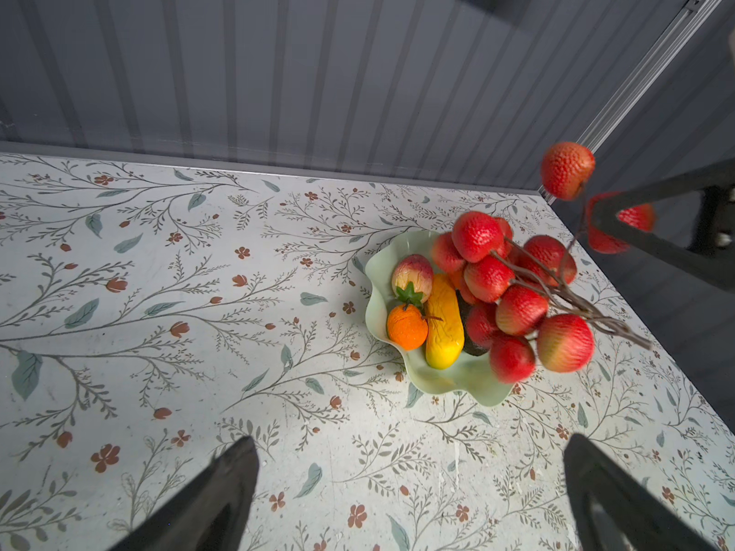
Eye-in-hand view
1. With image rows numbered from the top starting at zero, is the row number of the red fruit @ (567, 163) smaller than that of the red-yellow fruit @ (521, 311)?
yes
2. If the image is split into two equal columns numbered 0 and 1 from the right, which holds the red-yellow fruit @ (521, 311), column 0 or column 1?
column 0
